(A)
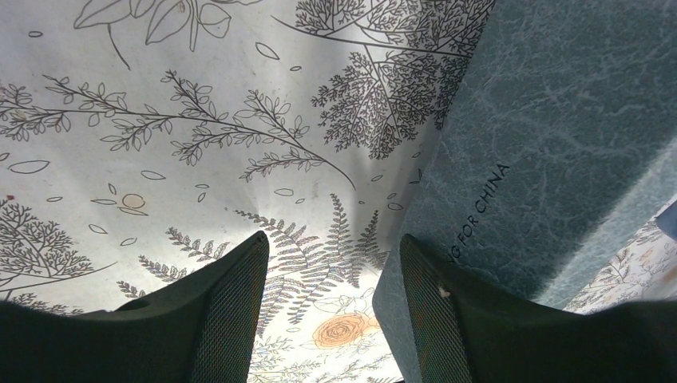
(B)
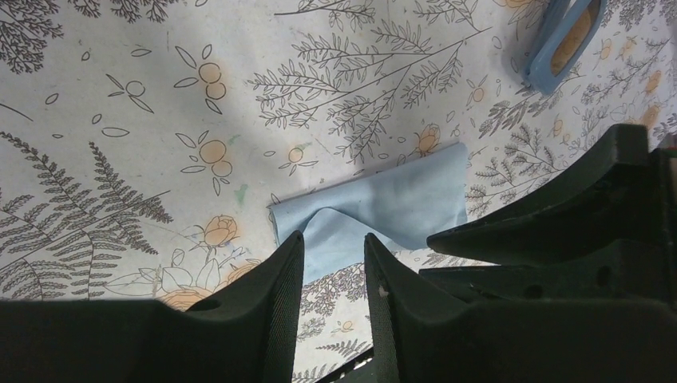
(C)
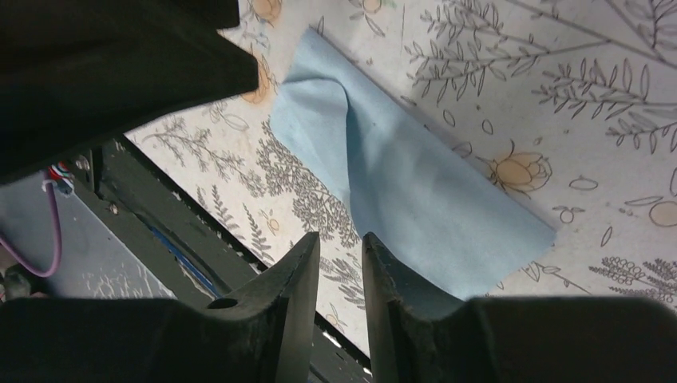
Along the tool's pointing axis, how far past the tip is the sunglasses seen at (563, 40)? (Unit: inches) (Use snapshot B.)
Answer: 5.4 inches
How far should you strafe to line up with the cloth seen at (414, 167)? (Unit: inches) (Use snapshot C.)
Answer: 1.3 inches right
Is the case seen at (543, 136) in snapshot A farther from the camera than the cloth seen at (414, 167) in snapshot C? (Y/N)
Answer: N
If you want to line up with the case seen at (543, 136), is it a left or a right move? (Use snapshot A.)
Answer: Right
